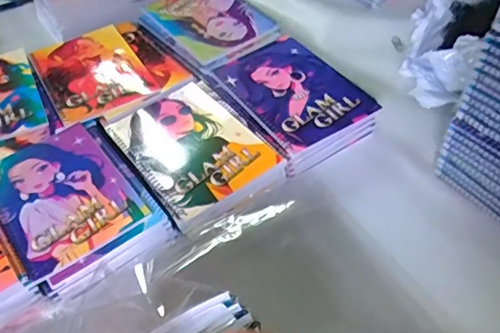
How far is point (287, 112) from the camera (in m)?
0.662
